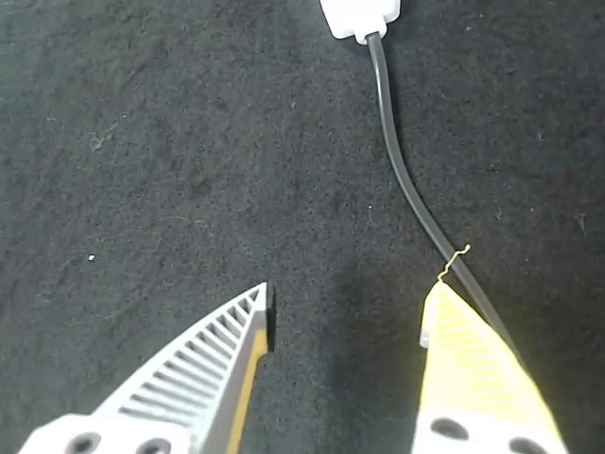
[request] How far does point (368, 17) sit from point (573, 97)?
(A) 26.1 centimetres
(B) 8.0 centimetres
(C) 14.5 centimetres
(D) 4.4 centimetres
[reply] (B)
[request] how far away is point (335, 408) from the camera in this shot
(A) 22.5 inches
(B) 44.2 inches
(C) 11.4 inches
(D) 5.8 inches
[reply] (D)
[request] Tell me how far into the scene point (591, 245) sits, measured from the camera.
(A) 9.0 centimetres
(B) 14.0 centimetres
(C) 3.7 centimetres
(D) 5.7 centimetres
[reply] (B)
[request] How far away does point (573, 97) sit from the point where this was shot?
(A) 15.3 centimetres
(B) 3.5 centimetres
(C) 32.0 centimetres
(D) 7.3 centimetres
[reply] (A)
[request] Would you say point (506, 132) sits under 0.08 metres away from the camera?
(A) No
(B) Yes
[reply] (A)
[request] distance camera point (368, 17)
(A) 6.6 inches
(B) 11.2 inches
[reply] (A)
